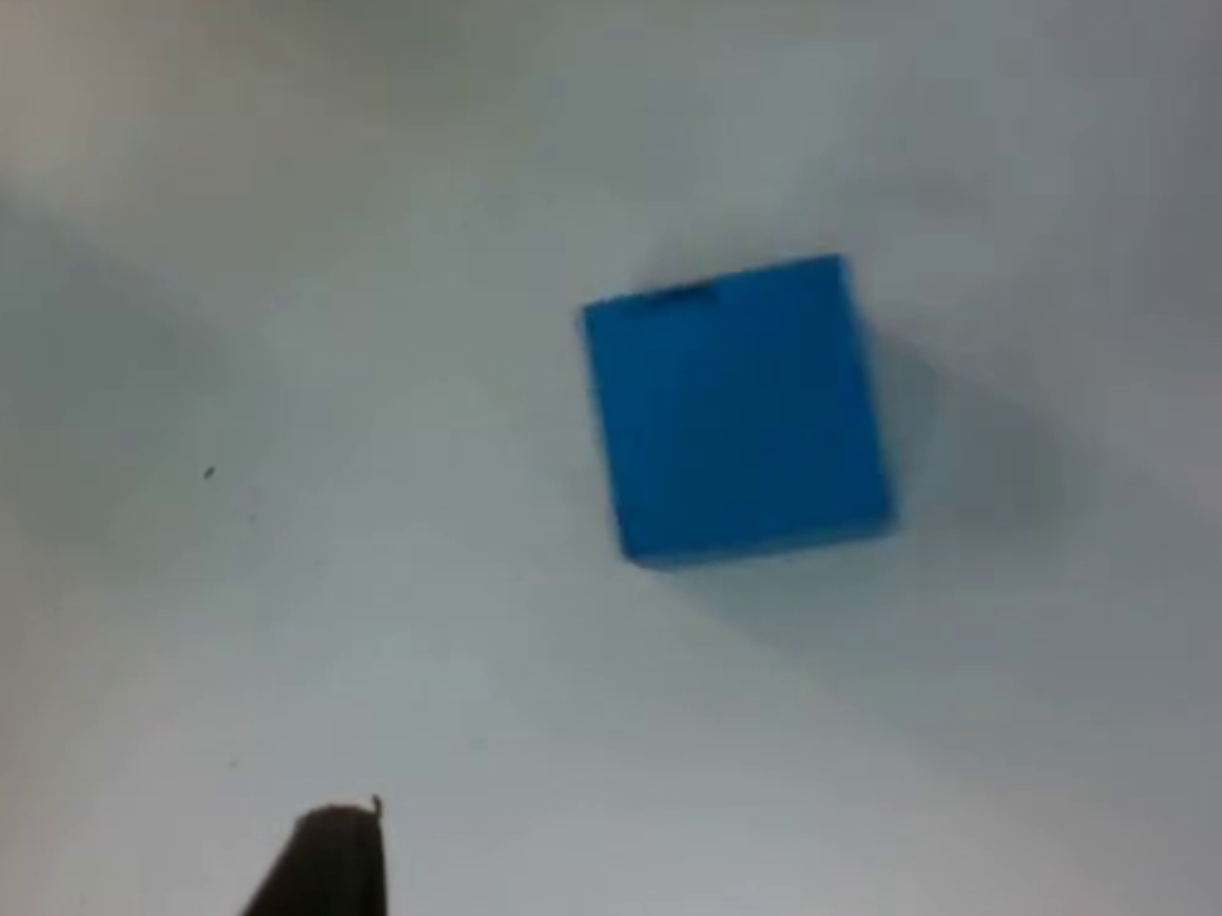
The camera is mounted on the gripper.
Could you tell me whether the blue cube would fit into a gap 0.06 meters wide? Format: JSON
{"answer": true}
